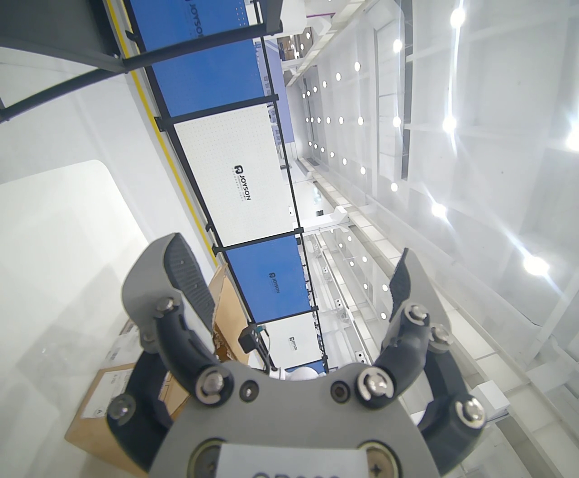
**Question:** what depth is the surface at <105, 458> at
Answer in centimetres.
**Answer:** 28.9 cm

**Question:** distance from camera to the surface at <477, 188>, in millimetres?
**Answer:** 3281 mm

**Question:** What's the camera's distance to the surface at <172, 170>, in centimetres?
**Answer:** 230.5 cm

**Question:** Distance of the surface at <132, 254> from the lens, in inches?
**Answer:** 20.2 in

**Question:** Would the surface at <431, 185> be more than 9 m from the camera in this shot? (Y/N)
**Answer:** N

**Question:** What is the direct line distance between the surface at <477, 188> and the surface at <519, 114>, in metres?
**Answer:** 1.175 m

